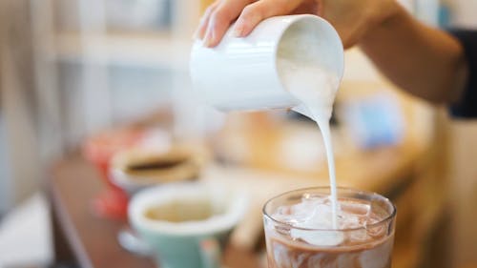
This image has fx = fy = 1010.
From the image, estimate how long the glass rim really is. (in inches)
Somewhere around 3.1 inches.
What depth does the camera see the glass rim at? (in inches)
Somewhere near 22.9 inches.
